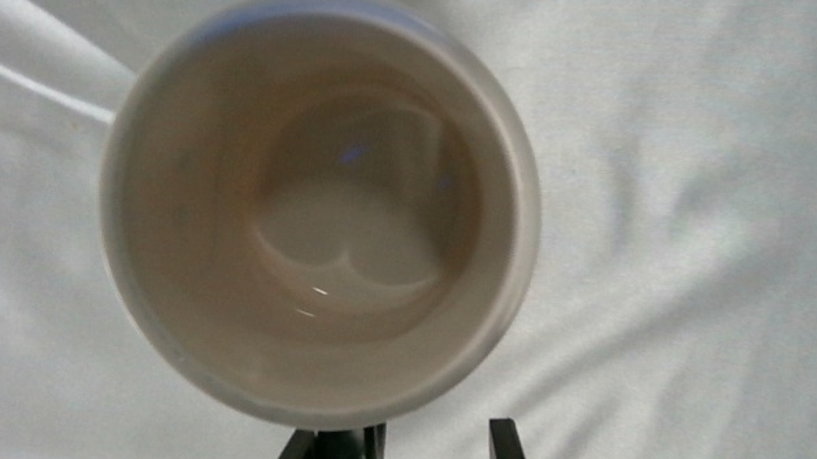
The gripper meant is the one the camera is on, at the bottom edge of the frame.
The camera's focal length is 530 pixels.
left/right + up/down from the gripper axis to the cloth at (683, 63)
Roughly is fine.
Right by 10 centimeters, up by 12 centimeters.

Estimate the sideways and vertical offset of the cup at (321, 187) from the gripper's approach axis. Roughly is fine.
Left by 3 centimeters, up by 8 centimeters.

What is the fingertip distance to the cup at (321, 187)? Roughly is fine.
9 centimeters.

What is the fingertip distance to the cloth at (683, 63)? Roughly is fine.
16 centimeters.

